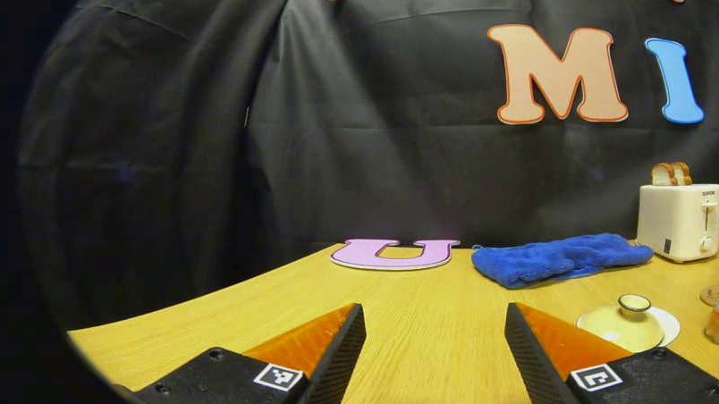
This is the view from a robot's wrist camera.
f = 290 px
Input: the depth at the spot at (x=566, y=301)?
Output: 289 millimeters.
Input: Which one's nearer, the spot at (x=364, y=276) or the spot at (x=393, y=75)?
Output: It's the spot at (x=364, y=276).
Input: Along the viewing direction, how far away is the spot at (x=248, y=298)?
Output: Depth: 382 millimeters.
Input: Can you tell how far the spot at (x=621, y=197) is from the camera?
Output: 510 millimeters from the camera.
